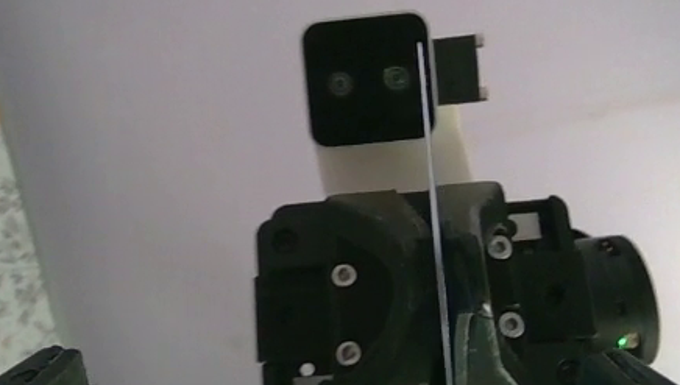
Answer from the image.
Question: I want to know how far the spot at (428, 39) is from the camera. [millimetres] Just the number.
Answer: 213

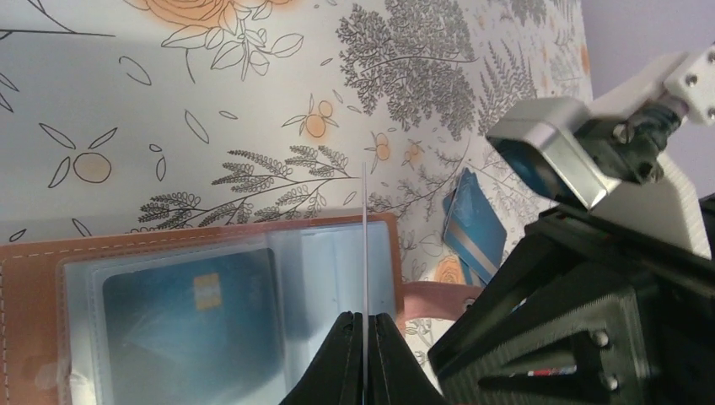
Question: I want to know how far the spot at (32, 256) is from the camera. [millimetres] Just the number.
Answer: 93

